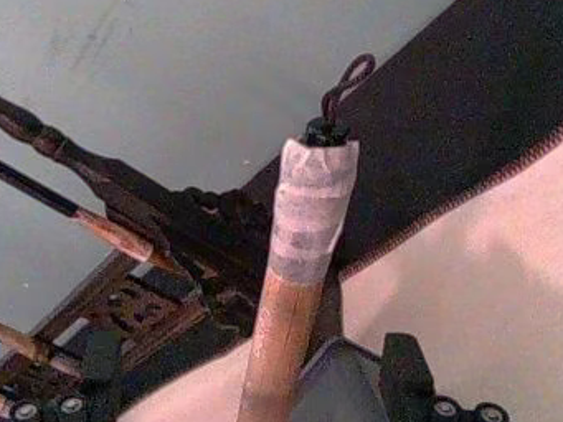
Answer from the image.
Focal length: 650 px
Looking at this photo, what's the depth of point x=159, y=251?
290 mm

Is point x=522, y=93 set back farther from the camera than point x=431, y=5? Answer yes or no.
No

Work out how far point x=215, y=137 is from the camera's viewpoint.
487 mm

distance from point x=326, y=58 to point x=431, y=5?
75 mm

